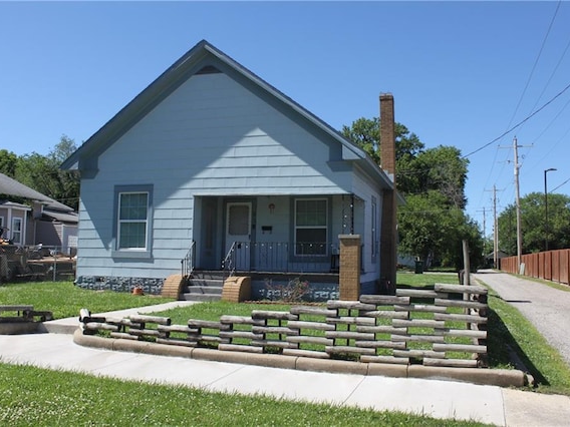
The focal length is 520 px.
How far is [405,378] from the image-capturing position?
6791 millimetres

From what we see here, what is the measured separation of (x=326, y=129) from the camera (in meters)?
14.1

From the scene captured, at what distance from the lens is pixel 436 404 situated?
5663mm

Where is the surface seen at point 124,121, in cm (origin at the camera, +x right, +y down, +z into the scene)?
(-512, -294, 1653)

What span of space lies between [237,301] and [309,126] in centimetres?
524

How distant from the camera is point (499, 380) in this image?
6.38m

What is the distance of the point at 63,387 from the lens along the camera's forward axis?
5951 mm

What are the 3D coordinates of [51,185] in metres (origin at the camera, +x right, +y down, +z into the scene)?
(-27.24, -3.22, 60.30)

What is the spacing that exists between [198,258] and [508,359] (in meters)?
10.4

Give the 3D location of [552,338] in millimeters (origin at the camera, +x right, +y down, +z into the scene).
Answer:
(5209, 2433, 10098)

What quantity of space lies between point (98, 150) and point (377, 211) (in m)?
10.1

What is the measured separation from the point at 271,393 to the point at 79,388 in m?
2.20

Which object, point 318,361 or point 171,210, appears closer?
point 318,361

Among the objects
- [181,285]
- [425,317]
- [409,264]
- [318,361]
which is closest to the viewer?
[318,361]

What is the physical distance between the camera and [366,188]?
55.2ft

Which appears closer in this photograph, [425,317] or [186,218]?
[425,317]

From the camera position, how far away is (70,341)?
9056mm

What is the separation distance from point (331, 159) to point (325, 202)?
198 centimetres

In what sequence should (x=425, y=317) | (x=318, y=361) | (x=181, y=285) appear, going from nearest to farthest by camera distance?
(x=318, y=361) < (x=425, y=317) < (x=181, y=285)

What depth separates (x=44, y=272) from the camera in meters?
20.6

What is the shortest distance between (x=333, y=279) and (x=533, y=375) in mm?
7489

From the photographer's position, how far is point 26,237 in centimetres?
3117

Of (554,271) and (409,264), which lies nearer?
(554,271)
